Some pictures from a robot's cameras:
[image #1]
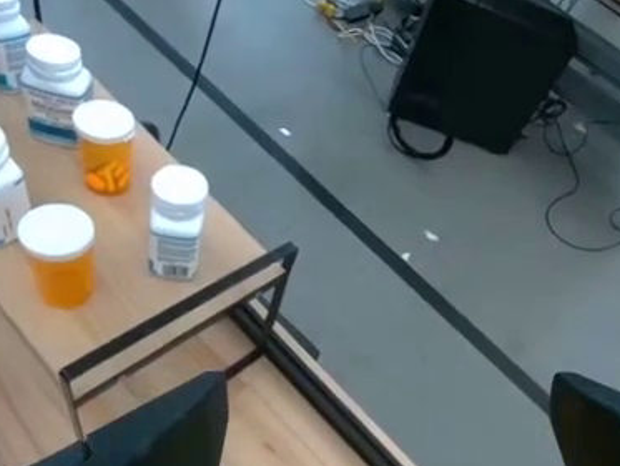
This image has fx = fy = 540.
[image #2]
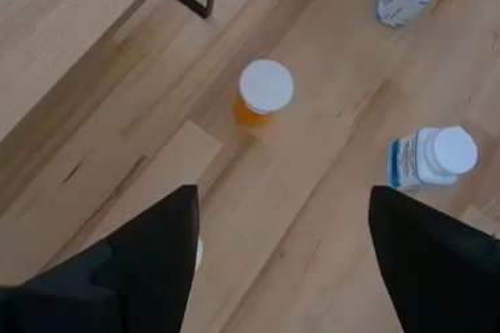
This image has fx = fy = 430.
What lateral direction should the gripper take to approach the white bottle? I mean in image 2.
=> Right.
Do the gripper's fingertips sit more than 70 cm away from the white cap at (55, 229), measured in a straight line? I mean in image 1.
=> No.
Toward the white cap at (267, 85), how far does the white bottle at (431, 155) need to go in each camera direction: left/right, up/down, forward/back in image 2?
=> Left 13.5 cm, up 5.8 cm, forward 0.1 cm.
